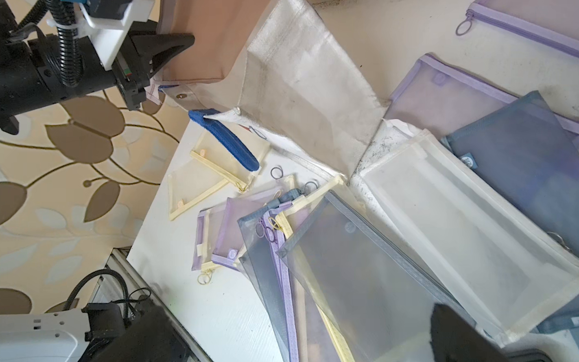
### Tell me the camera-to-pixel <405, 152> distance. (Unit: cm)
36.3 centimetres.

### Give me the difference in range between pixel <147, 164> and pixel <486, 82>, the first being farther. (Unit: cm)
46.2 centimetres.

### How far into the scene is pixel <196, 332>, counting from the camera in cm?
53.7 centimetres.

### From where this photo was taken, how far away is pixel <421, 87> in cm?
40.6 centimetres.

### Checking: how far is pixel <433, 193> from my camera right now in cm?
35.4 centimetres.

